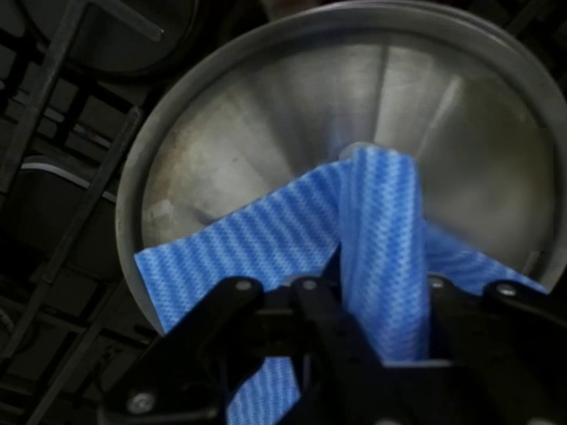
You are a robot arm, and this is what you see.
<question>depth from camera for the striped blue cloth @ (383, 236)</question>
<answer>I'd say 128 mm.</answer>
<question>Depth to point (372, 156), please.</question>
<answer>Its depth is about 135 mm.</answer>
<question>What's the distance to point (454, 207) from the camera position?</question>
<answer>188 mm from the camera.</answer>
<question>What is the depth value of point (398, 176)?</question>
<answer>Roughly 131 mm.</answer>
